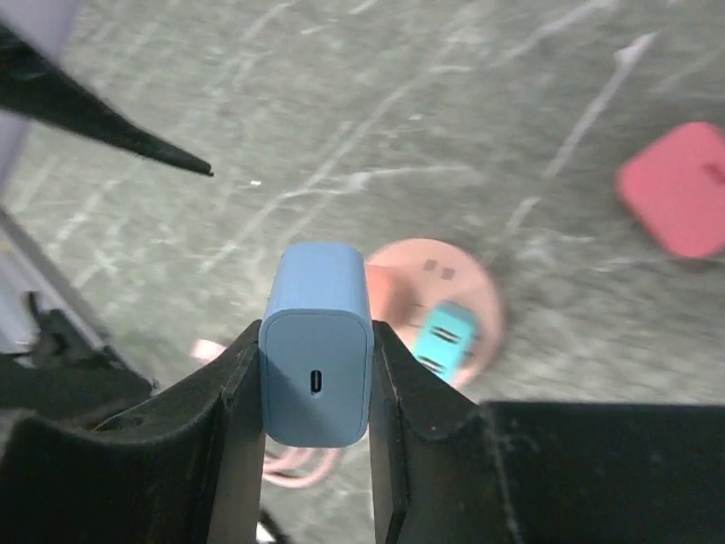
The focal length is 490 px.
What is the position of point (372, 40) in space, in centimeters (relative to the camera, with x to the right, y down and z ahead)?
(0.7, -17.5, 37.0)

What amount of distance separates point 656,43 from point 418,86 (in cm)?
14.7

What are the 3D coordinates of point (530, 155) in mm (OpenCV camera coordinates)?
(109, -75, 323)

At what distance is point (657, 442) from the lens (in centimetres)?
3.3

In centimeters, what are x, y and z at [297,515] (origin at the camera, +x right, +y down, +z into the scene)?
(-5.2, 19.3, 38.8)

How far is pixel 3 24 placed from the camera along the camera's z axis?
0.112 metres

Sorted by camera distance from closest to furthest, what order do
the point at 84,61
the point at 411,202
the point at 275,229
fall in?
the point at 411,202
the point at 275,229
the point at 84,61

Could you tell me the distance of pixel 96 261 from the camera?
0.490 metres

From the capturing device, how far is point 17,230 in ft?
1.798

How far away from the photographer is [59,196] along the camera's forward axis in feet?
1.693

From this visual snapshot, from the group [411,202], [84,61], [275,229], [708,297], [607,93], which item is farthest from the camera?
[84,61]

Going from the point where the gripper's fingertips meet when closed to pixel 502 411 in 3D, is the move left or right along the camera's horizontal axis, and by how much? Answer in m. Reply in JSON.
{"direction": "right", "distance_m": 0.023}

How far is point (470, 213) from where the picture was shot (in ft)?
1.107

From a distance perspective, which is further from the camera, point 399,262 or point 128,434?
point 399,262

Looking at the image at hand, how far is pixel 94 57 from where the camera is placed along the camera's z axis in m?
0.499

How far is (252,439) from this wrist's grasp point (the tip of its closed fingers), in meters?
0.043

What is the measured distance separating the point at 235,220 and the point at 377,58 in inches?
6.89

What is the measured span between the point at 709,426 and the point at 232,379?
0.265ft

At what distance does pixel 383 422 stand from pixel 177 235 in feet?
1.266

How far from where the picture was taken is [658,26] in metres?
0.295

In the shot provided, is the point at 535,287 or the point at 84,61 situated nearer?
the point at 535,287

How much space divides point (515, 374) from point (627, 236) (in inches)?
4.27

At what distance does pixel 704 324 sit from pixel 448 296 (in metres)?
0.143

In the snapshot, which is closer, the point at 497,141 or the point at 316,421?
the point at 316,421

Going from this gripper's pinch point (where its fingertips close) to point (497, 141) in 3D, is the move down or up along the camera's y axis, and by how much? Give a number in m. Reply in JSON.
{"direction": "up", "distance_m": 0.105}

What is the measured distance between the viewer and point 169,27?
456 mm

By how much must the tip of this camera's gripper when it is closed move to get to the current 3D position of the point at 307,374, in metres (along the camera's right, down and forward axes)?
(-0.002, 0.007, -0.028)
